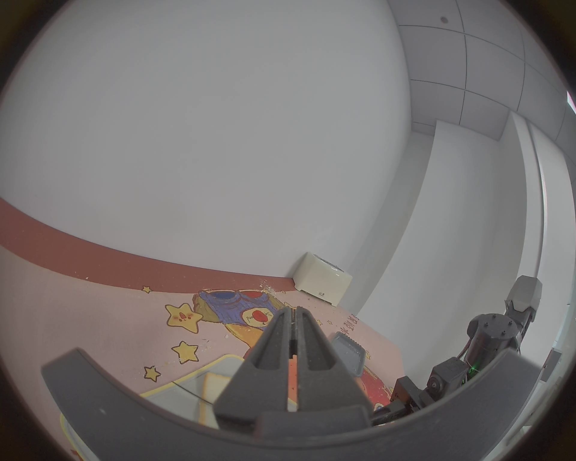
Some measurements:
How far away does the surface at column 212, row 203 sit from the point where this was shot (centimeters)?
32 centimeters
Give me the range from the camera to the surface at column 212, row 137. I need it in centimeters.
27 centimeters
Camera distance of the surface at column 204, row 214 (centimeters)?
32 centimeters
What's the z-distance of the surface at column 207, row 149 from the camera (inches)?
11 inches
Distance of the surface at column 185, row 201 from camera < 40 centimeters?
Yes
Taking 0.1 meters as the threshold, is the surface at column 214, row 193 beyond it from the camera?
Yes
